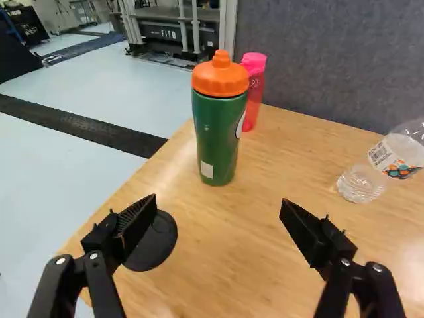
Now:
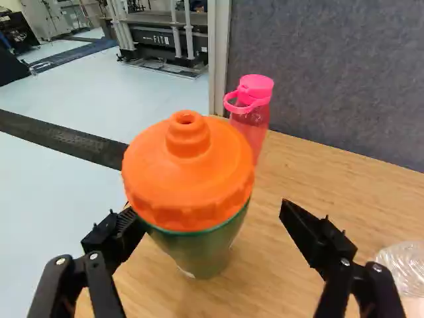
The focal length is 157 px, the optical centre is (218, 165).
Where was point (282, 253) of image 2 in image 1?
[270, 177]
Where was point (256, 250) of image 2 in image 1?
[252, 175]
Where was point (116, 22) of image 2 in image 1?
[125, 17]
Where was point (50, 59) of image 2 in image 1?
[60, 53]
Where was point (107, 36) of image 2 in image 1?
[116, 30]
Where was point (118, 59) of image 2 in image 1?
[127, 53]
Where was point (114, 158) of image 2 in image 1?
[127, 142]
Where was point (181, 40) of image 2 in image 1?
[188, 35]
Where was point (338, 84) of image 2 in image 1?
[319, 64]
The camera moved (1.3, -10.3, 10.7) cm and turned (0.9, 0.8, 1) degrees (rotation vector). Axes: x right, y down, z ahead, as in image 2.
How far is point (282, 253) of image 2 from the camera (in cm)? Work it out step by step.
In image 1: (270, 177)
Lens distortion: small
Corrected for the turn = (270, 177) rotated by (-0.9, -0.8, -1) degrees = (268, 179)
Shift in y = 179 - 253 = -74 px
Pixels from centre = 179 - 165 = 14 px
Depth = (focal length · move down - pixels from centre · move ahead) / shift = (157 · (-10.3) - 14 · 10.7) / (-74) = (-1617.1 - 149.8) / (-74) = -1766.9 / (-74) = 23.9 cm
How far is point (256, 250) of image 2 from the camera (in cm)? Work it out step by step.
In image 1: (252, 175)
Lens distortion: small
Corrected for the turn = (252, 175) rotated by (-0.9, -0.8, -1) degrees = (250, 177)
Shift in y = 177 - 250 = -73 px
Pixels from centre = 177 - 165 = 12 px
Depth = (focal length · move down - pixels from centre · move ahead) / shift = (157 · (-10.3) - 12 · 10.7) / (-73) = (-1617.1 - 128.4) / (-73) = -1745.5 / (-73) = 23.9 cm
